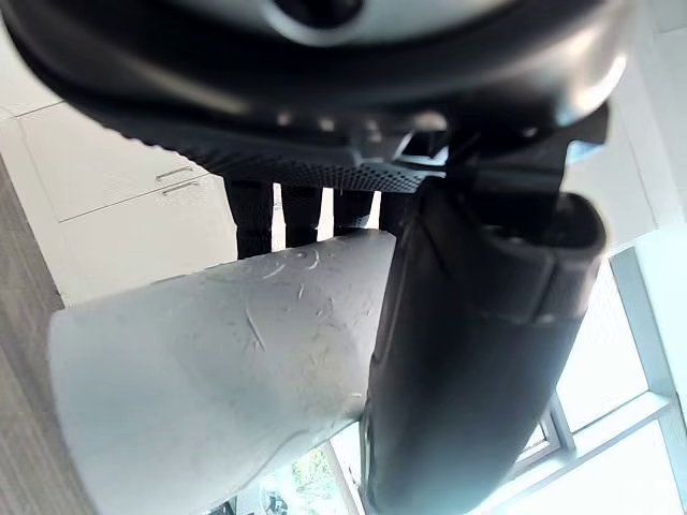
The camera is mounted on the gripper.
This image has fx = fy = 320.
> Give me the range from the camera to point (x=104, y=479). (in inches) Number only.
2.9
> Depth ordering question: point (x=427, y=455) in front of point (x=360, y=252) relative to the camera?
yep
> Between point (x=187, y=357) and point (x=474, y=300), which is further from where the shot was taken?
point (x=187, y=357)
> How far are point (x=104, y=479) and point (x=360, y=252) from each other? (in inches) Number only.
3.5
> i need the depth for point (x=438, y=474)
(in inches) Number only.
2.9
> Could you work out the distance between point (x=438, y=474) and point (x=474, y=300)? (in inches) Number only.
1.8
